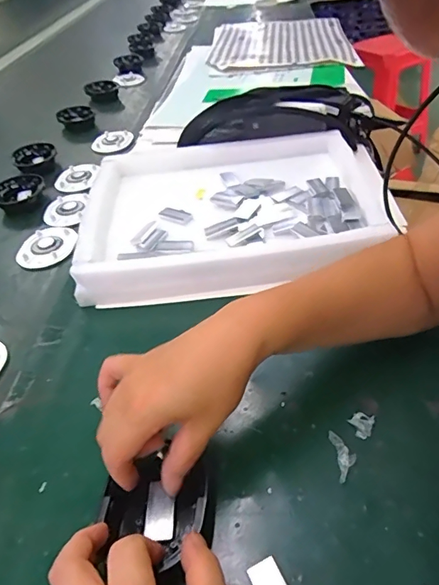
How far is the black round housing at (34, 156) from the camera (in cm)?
78.9
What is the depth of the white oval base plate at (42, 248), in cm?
60.1
